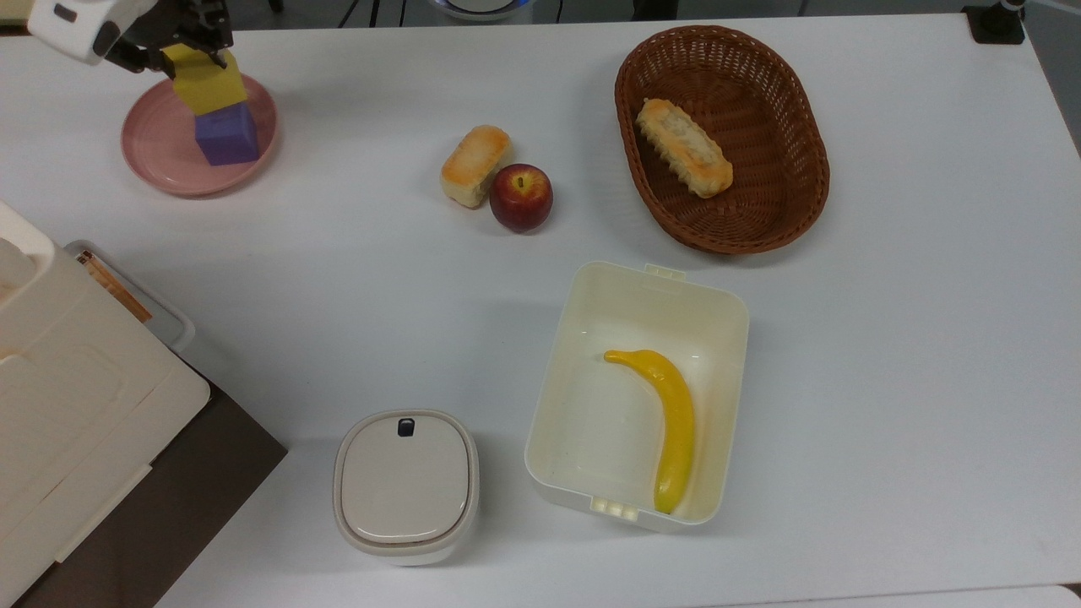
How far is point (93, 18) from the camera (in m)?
0.654
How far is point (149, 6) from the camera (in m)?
0.687
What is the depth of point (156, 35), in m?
0.732
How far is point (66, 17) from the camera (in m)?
0.655
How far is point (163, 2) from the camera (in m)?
0.708
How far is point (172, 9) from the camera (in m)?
0.726
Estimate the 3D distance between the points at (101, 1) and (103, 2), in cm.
0.2
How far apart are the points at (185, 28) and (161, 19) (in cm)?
6.0
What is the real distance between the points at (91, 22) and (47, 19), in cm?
4.0
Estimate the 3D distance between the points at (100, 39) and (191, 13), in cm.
12.3
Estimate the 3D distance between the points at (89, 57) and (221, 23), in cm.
15.9
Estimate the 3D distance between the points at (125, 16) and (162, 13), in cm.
4.9
